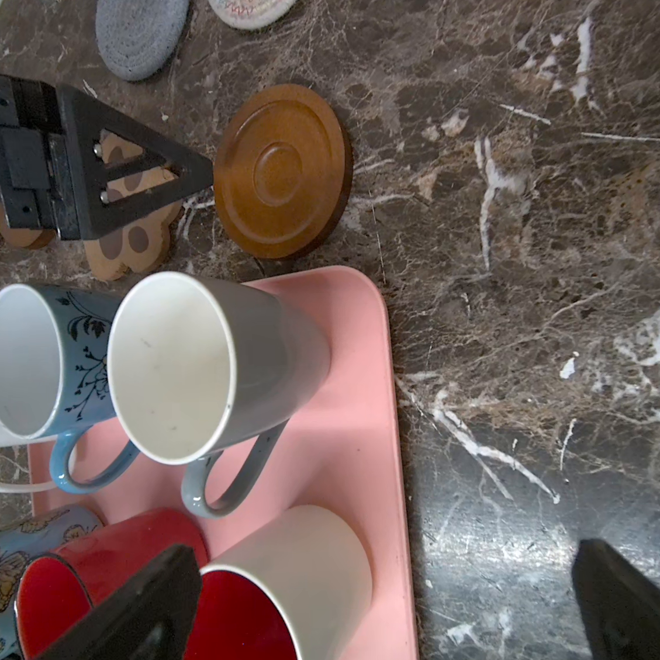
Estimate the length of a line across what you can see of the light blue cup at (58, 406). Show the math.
True size ≈ 11.7 cm
Edges: (44, 285), (69, 492)
Apparent size = √((69 - 44)² + (492 - 285)²) = 209 px
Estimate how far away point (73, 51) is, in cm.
36.6
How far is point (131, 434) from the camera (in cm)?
18.6
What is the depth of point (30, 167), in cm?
19.3
